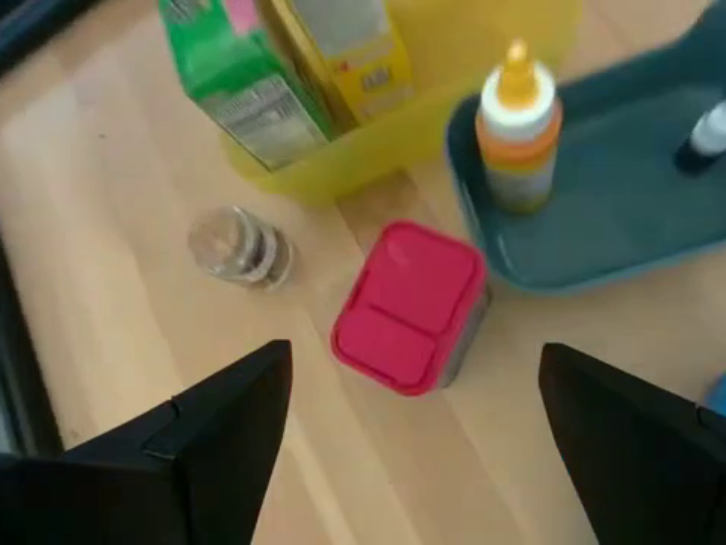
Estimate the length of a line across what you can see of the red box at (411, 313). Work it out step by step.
Physical size ≈ 6.5 cm
Opposite edges: (379, 381), (450, 236)
Apparent size = sqrt((450 - 379)^2 + (381 - 236)^2) = 161 px
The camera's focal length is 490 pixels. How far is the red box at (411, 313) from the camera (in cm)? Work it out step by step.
Depth = focal length * physical size / apparent size = 490 * 6.5 / 161 = 19.8 cm
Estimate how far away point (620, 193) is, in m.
0.257
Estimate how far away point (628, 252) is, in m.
0.251
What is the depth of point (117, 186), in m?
0.354
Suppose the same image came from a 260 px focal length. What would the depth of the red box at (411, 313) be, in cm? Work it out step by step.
Depth = focal length * physical size / apparent size = 260 * 6.5 / 161 = 10.5 cm
